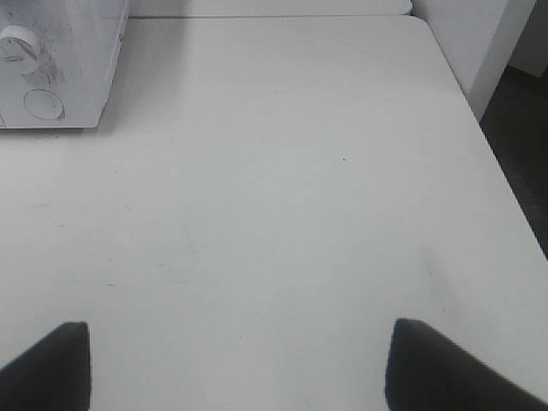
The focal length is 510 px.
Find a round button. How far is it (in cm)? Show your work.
Location: (45, 103)
Edges: (23, 105), (62, 105)
Size in the image = 62 - 23 = 39 px
True size ≈ 3.7 cm
Distance from the camera = focal length · true size / size in the image = 510 · 3.7 / 39 = 48.4 cm
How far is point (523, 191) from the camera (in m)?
1.45
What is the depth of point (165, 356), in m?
0.37
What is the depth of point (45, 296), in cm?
40.7
